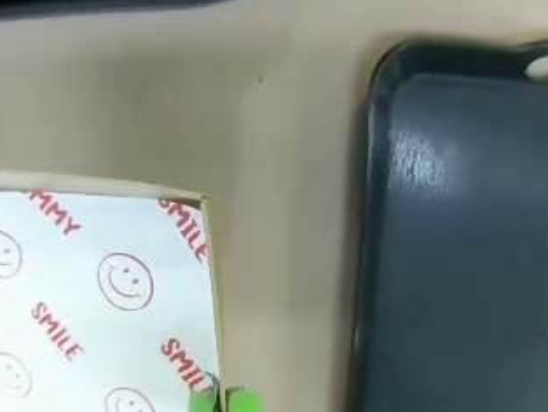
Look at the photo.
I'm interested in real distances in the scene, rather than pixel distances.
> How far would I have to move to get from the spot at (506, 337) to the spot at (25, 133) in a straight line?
34.3 cm
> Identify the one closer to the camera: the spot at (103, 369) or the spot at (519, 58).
the spot at (103, 369)
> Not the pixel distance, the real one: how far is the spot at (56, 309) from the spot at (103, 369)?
2.1 cm
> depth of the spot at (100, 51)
36.2 cm
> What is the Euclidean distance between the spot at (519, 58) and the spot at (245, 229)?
19.7 cm
